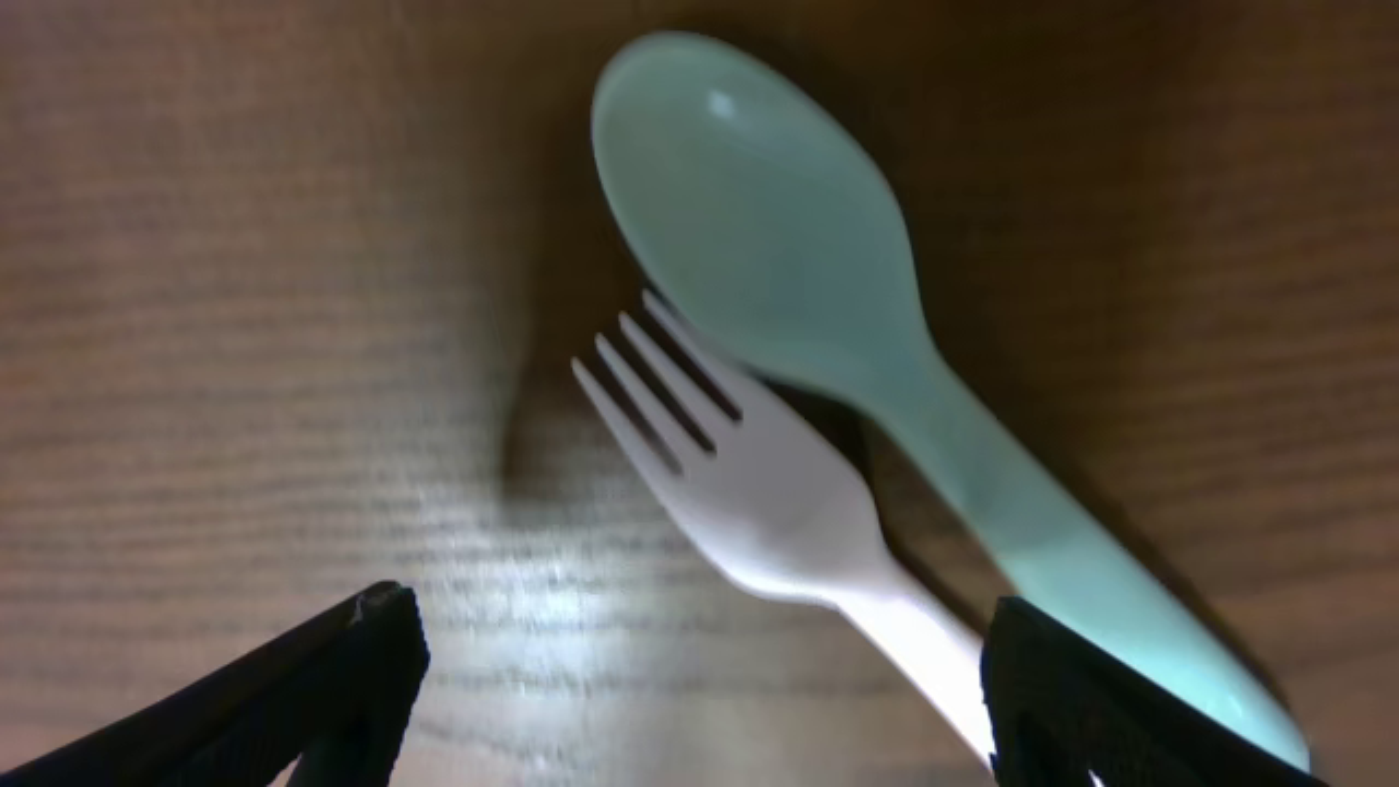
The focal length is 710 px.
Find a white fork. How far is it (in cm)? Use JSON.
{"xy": [770, 503], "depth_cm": 11.0}
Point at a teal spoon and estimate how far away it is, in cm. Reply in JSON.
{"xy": [750, 197], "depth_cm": 9.9}
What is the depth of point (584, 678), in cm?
12.6
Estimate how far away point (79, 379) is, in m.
0.116
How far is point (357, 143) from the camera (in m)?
0.105
